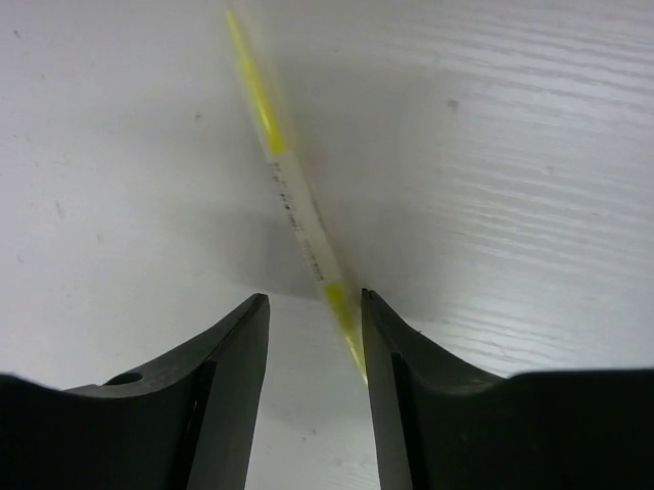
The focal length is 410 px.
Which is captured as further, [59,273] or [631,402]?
[59,273]

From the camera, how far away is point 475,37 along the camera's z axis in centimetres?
11.4

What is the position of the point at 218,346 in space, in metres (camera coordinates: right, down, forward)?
(-0.025, 0.023, 0.092)

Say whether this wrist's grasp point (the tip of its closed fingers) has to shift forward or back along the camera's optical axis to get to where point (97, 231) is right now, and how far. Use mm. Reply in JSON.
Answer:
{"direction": "forward", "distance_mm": 19}

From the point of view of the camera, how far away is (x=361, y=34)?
0.12 m

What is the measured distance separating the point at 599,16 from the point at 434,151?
0.05 m

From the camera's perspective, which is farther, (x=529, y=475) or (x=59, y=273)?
(x=59, y=273)

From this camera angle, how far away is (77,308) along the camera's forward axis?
0.19 metres

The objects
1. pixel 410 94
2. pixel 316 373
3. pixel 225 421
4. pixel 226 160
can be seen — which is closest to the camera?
pixel 225 421

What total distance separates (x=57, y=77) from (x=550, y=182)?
0.576ft

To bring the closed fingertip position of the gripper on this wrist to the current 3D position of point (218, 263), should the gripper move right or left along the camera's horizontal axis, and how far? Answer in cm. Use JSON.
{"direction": "left", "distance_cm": 3.9}

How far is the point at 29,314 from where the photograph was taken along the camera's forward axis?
0.641ft

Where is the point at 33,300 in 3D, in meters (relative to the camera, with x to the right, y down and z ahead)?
(-0.142, 0.025, 0.191)

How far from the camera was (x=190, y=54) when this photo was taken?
0.440 ft

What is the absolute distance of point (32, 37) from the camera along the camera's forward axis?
0.477 ft

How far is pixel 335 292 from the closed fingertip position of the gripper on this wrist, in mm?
8

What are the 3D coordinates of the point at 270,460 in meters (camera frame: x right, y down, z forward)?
(-0.028, 0.101, 0.190)

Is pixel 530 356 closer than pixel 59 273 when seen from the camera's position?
Yes

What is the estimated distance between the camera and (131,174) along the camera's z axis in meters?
0.15

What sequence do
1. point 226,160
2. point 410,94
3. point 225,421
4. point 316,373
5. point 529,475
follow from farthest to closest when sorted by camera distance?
point 316,373 > point 226,160 > point 410,94 > point 225,421 > point 529,475

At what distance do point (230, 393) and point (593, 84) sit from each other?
0.409ft

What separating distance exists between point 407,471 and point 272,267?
0.318ft

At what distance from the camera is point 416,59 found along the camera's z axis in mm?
119

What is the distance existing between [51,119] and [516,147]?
16.9 cm

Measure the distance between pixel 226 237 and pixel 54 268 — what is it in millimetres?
90

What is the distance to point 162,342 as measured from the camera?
0.18 m

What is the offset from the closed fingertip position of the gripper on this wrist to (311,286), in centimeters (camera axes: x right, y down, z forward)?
(-0.2, -0.5, 0.4)
